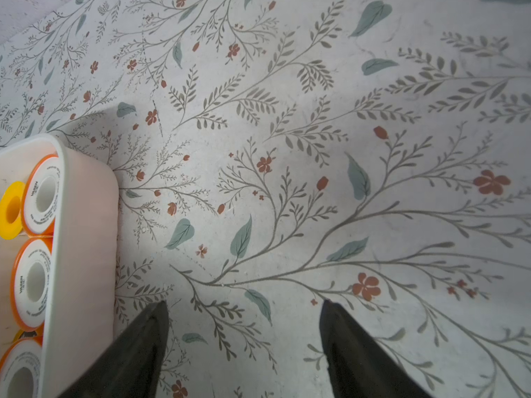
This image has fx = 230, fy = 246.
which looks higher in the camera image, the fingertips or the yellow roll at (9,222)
In the camera image, the yellow roll at (9,222) appears higher than the fingertips.
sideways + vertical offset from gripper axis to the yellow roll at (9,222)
Go 0.250 m to the left and 0.058 m down.
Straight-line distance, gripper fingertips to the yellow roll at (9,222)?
My estimate: 0.292 m.
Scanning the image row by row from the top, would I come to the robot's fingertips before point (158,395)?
Yes.
